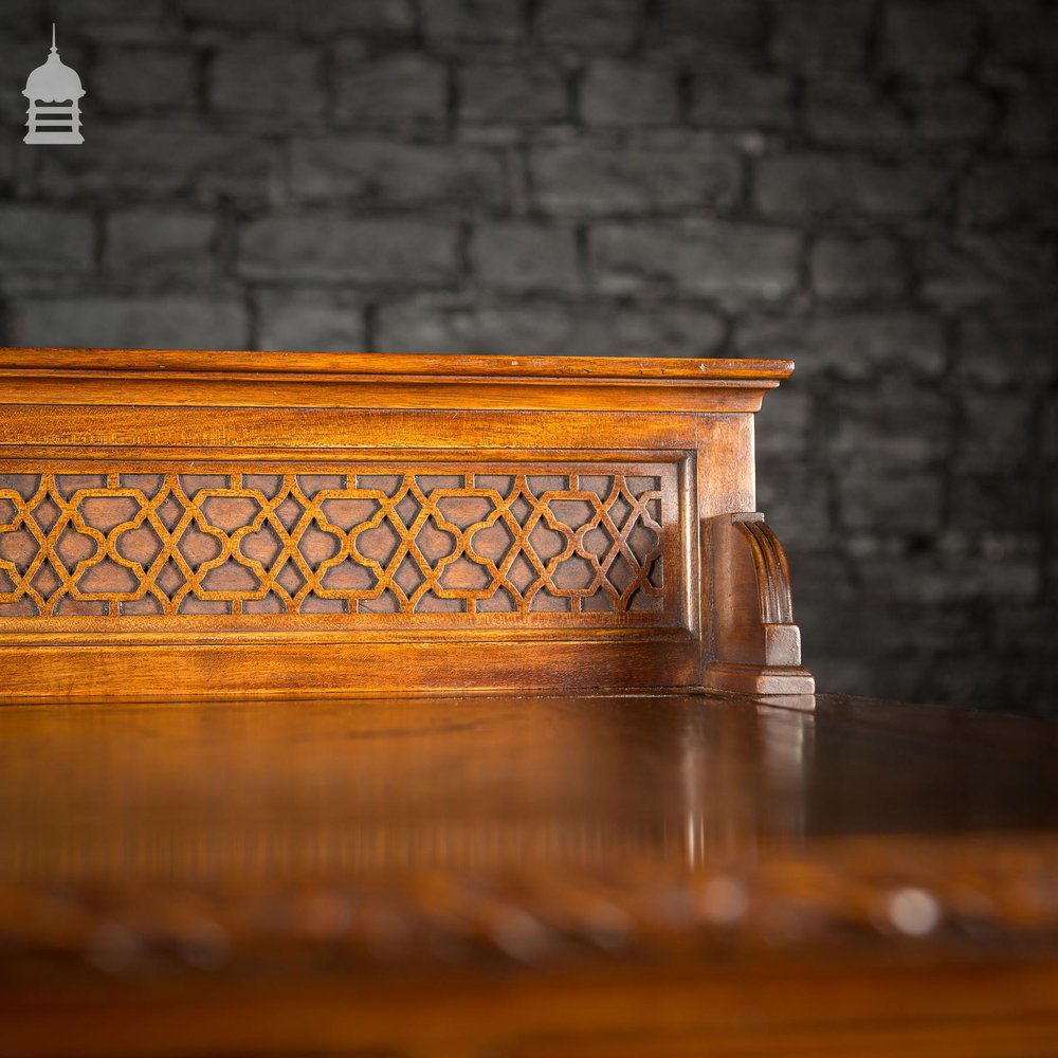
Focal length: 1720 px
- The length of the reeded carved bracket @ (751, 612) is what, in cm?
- 13.3 centimetres or so.
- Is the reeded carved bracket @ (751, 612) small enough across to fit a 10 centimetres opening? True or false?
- true
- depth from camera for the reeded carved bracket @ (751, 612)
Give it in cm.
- It's about 125.1 centimetres away.
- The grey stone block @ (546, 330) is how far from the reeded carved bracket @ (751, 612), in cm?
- About 56.5 centimetres, straight-line.
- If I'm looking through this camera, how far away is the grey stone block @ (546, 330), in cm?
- 173.1 centimetres.
